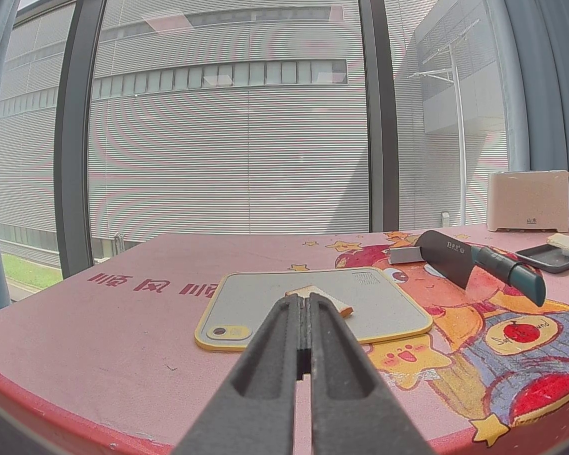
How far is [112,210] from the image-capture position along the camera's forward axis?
3.787 feet

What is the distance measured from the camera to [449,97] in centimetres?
92.5

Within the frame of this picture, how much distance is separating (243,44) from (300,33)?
0.259m

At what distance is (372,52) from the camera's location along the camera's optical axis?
853 millimetres

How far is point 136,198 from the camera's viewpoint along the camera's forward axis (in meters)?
1.131

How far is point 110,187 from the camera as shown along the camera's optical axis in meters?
1.129

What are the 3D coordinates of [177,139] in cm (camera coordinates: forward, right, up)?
(105.8, -47.4, 37.1)

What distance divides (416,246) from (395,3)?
1.124m

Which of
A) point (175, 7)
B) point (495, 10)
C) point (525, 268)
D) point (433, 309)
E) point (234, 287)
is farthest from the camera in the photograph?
point (175, 7)

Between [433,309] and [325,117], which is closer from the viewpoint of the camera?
[433,309]

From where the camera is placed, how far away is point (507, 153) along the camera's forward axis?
0.872 m

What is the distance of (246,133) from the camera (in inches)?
40.93

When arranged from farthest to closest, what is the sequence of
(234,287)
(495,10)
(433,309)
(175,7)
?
(175,7) > (495,10) > (234,287) > (433,309)

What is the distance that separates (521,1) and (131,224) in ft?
6.697

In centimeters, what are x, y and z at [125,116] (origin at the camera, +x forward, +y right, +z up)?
(104.7, -75.8, 48.6)

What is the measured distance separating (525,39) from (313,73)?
0.937 m

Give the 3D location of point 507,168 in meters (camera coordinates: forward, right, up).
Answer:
(0.890, 0.957, 0.205)

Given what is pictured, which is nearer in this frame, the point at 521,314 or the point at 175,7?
the point at 521,314

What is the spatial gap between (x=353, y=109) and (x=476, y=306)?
3.060ft

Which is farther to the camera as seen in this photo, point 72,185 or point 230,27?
point 72,185

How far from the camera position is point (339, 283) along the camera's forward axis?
397 millimetres

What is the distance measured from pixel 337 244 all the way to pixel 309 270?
0.632ft

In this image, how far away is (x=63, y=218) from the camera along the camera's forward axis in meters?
1.010
